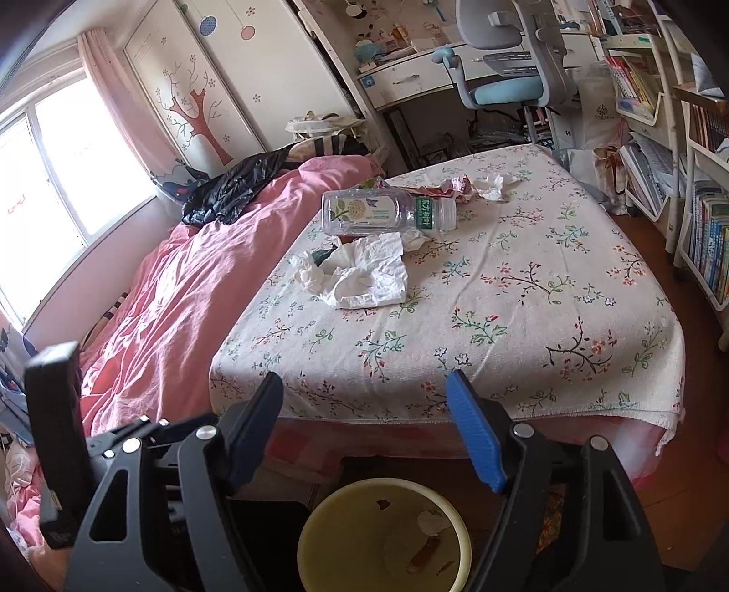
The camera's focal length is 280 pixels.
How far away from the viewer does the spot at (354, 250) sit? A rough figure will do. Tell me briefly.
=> About 33 cm.
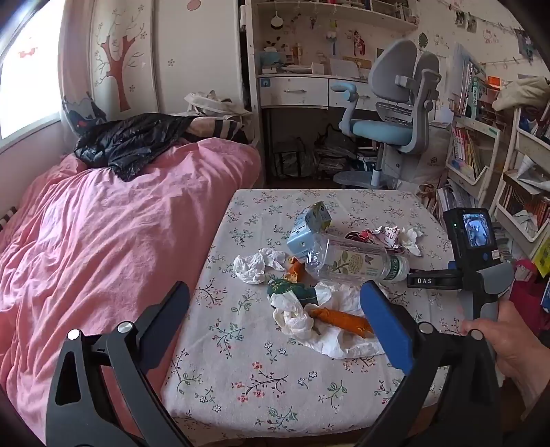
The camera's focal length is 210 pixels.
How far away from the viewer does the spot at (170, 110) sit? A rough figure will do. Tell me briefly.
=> About 111 cm.
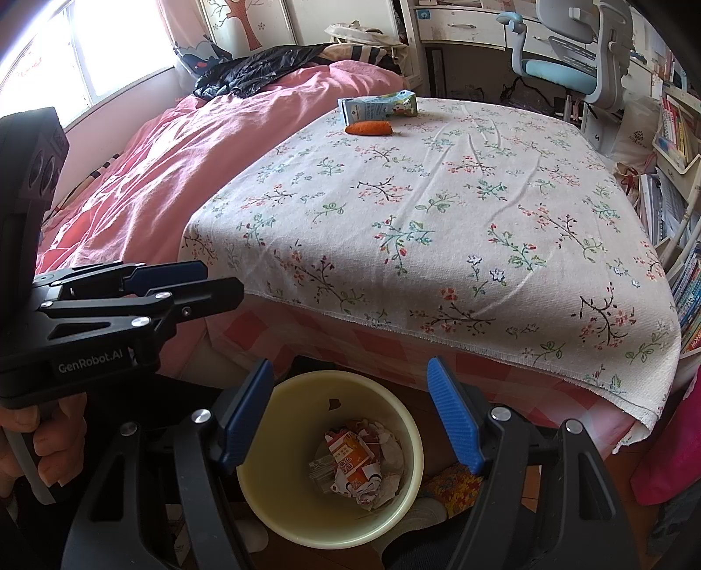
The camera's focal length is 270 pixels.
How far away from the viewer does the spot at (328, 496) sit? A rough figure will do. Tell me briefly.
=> About 37 cm.
